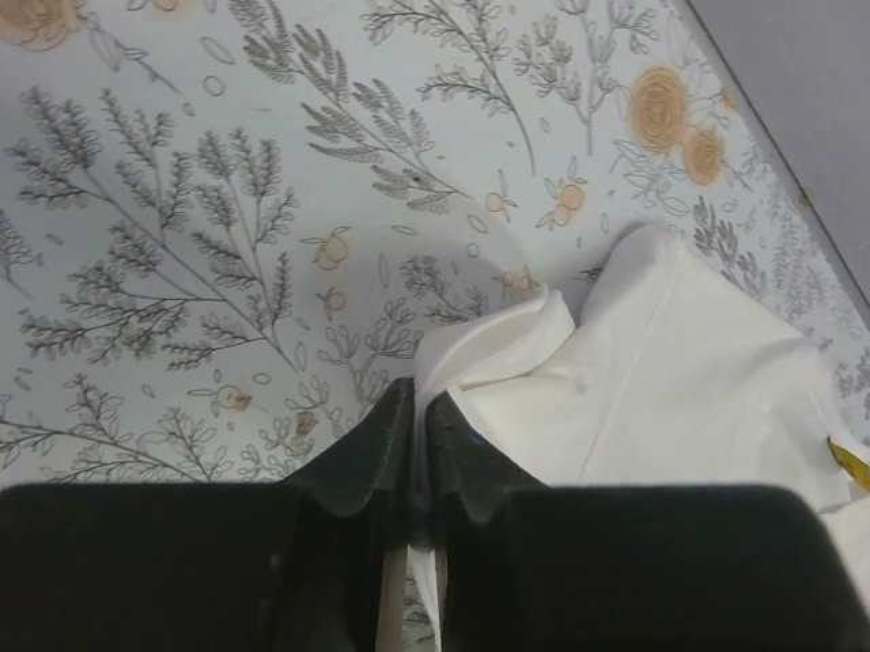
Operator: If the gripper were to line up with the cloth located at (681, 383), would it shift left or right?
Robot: Right.
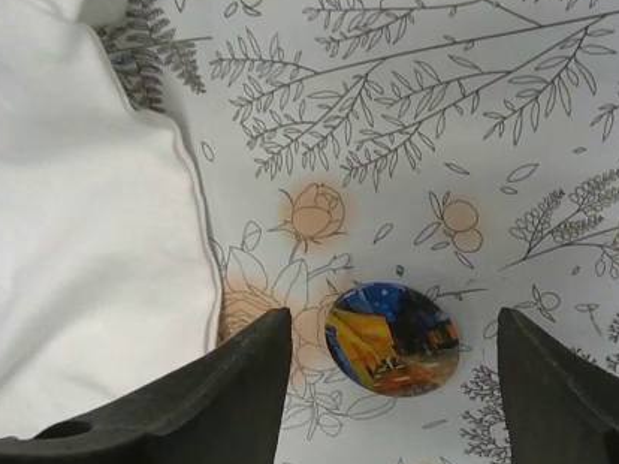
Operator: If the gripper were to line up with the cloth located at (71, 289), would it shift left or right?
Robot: Left.
